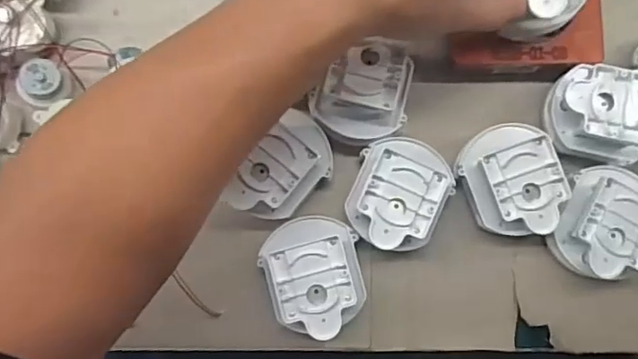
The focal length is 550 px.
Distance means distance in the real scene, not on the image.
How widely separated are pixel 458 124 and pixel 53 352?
11.88 inches

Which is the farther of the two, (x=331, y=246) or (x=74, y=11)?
(x=74, y=11)

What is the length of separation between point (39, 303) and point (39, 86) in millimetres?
181

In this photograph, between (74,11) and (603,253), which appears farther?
(74,11)

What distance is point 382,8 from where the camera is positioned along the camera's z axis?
25.0 centimetres

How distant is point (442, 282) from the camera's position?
0.37 metres

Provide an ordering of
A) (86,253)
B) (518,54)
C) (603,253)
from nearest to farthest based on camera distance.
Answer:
(86,253) < (603,253) < (518,54)

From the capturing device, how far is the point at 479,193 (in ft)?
1.14

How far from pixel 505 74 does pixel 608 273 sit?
0.468 feet

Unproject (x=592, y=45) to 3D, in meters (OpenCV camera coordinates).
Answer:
(0.182, -0.089, 0.357)

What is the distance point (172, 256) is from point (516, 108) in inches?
10.44

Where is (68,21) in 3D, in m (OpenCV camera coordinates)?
(-0.169, -0.107, 0.385)

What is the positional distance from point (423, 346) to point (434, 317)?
2.0 centimetres

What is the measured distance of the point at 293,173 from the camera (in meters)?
0.33

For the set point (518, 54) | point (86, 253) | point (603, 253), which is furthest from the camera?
point (518, 54)

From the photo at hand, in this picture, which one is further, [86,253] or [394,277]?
[394,277]

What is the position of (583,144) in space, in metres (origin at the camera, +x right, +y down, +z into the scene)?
(0.172, -0.023, 0.351)

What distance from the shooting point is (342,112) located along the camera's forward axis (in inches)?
14.04

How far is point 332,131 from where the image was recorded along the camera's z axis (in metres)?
0.36

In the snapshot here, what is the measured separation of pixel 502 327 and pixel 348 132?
163 millimetres

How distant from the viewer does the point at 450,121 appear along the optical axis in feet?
1.36

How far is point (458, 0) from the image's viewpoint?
0.879 feet

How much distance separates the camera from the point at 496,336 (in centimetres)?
36.1
